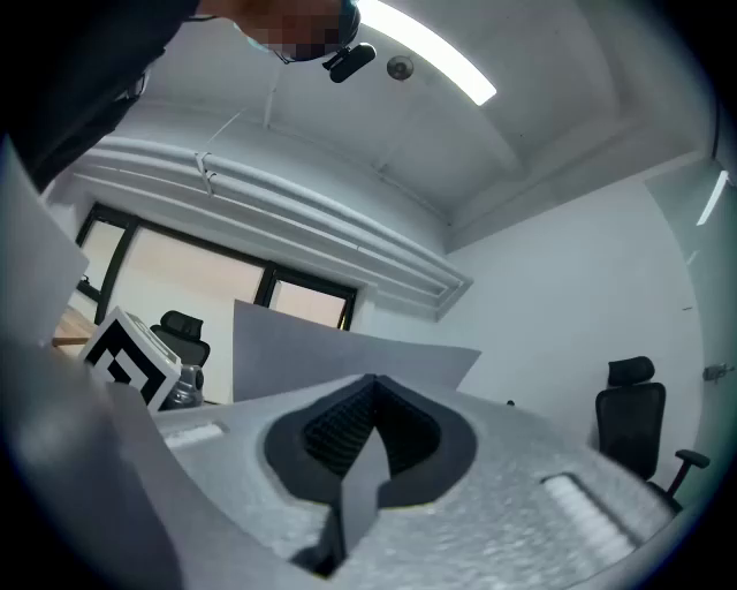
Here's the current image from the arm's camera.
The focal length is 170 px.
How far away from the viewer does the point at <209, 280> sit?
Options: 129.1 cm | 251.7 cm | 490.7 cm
129.1 cm
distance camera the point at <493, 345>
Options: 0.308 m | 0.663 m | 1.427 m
1.427 m
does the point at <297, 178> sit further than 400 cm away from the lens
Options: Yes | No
No
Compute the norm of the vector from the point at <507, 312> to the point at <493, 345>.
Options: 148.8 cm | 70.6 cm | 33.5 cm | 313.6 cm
33.5 cm
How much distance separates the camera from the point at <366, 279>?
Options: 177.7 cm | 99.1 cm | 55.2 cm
177.7 cm
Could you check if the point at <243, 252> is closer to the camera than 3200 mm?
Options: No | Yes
Yes
